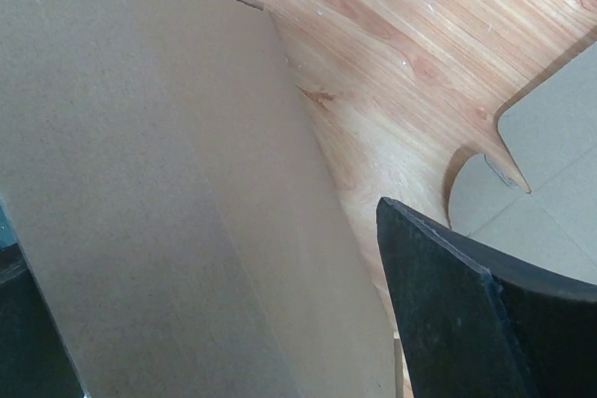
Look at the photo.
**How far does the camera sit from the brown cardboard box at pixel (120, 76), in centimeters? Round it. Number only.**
12

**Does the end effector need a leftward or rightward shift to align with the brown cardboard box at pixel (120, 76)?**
left

